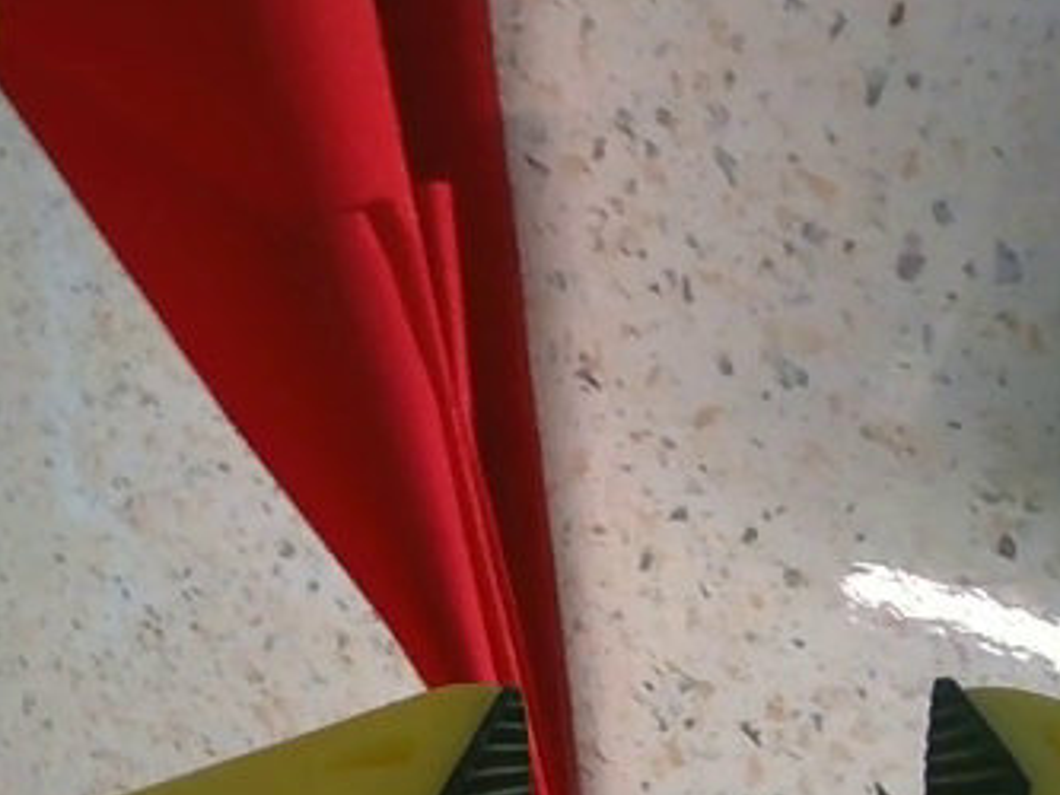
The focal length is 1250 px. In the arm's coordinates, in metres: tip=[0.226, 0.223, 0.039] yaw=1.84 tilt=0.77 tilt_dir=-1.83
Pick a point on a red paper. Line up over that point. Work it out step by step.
Red paper: pixel (272, 116)
Going straight down, the gripper lands at: (952, 621)
Error right in the image ≈ -0.094 m
Error up in the image ≈ 0.051 m
Image right, in the arm's axes = (cos(yaw), sin(yaw)) = (cos(1.84), sin(1.84)) = (-0.266, 0.964)
Image up, in the arm's axes = (-sin(yaw), cos(yaw)) = (-0.964, -0.266)
Move = error right × image right + error up × image up = -0.094 × (-0.266, 0.964) + 0.051 × (-0.964, -0.266) = (-0.024, -0.104) m
Goal = tip + move = (0.226, 0.223) + (-0.024, -0.104) = (0.202, 0.119) m
Length of the move = √((-0.024)² + (-0.104)²) = 0.107 m
Lined up before the move (within 0.02 m)? 0.107 ≥ 0.02, so no
